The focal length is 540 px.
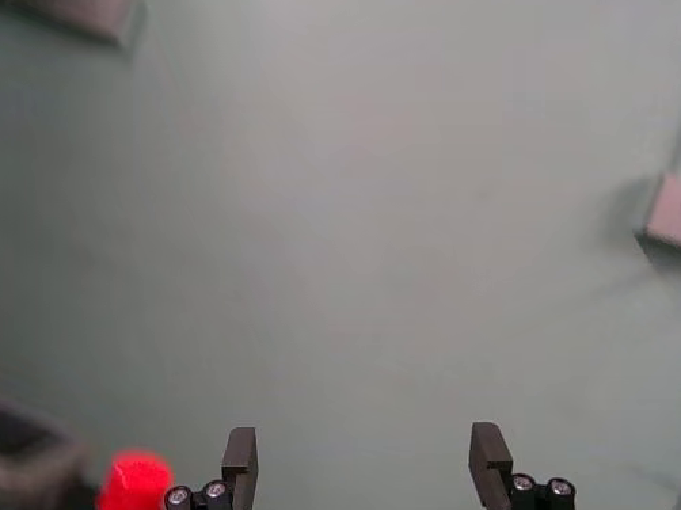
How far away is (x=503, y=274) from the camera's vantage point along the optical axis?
0.78 meters

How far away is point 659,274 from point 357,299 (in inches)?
16.98

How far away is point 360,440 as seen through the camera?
796mm

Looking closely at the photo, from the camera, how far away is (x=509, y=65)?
2.514 feet

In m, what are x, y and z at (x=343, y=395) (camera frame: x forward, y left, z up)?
(0.796, -0.005, -0.208)

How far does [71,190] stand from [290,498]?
1.903 feet

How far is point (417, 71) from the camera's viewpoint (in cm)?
77.4

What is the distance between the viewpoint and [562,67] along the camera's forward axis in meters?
0.76

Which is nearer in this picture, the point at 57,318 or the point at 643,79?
the point at 643,79

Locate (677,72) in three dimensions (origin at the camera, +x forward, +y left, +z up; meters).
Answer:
(0.753, -0.475, 0.257)

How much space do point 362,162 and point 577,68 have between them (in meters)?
0.33

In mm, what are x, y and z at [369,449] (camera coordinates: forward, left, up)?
(795, -43, -288)

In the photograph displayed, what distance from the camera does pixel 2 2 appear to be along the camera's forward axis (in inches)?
30.71

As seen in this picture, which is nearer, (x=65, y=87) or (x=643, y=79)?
(x=643, y=79)

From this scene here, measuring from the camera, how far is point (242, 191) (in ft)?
2.62

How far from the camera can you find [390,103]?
2.556 feet

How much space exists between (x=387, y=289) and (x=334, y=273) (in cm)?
8.1

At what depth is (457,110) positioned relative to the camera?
77.3cm

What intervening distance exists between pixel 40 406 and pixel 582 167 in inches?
35.24

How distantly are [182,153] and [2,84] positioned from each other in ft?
1.04
